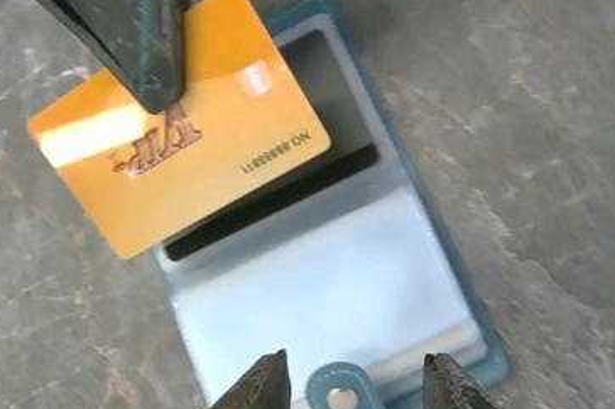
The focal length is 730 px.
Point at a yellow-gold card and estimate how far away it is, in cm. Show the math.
Pixel: (154, 169)
Opposite edges: (73, 190), (284, 62)
Size in the image = √((284 − 73)² + (190 − 62)²) = 247 px
Real size ≈ 7.9 cm
Depth = focal length × real size / size in the image = 730 × 7.9 / 247 = 23.3 cm
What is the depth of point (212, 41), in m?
0.212
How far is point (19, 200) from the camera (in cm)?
29.5
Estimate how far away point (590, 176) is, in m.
0.252
